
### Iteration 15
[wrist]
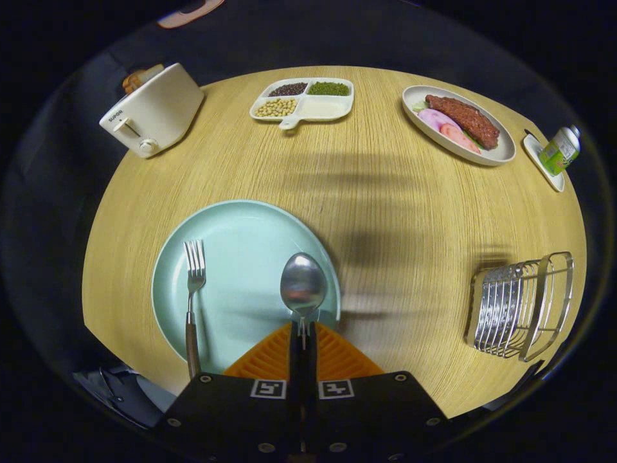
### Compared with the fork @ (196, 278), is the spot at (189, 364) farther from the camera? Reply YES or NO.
NO


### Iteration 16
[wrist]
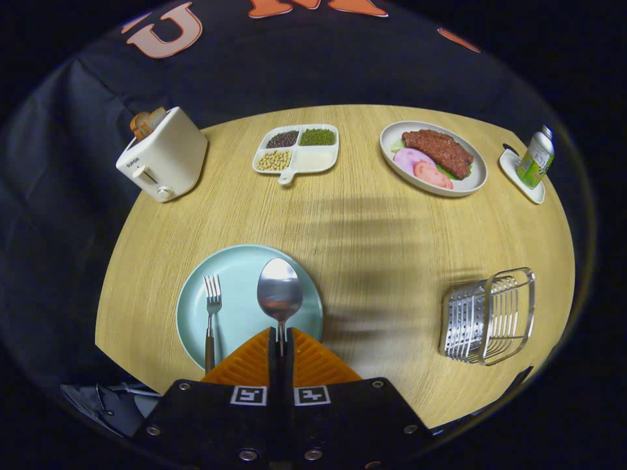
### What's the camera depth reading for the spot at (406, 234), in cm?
27.5

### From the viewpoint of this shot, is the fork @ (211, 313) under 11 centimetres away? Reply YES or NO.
NO

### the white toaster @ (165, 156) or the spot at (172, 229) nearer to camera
white toaster @ (165, 156)

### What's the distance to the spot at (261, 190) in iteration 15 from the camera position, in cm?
24.5

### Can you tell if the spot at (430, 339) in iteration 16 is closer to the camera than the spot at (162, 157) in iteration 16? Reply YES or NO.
YES

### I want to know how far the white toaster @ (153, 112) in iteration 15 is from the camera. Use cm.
21.8

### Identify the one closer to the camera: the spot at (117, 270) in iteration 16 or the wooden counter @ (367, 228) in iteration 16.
wooden counter @ (367, 228) in iteration 16

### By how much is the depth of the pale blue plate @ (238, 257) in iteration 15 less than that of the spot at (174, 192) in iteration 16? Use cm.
17.3

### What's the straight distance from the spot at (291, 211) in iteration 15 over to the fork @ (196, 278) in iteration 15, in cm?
13.7

